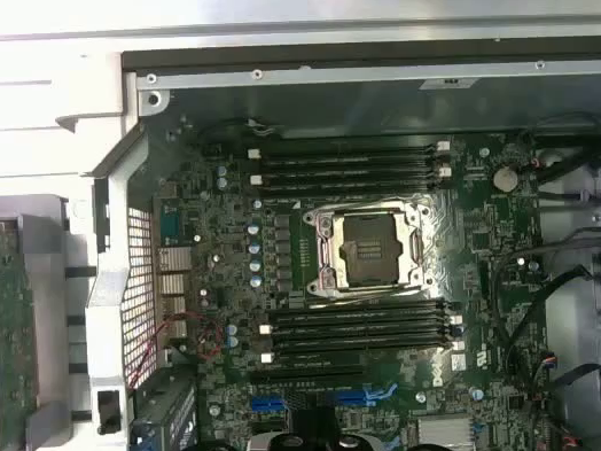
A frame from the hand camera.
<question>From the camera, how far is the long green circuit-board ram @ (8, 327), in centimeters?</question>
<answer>about 30.5 cm</answer>
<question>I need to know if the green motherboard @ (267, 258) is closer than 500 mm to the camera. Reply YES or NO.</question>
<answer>YES</answer>
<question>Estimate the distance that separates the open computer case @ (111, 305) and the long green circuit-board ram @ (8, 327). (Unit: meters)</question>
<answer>about 0.158 m</answer>
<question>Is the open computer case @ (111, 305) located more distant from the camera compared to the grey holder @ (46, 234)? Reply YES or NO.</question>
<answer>NO</answer>
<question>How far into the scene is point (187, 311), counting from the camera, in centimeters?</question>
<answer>about 35.1 cm</answer>
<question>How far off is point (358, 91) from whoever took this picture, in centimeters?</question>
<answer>about 24.3 cm</answer>
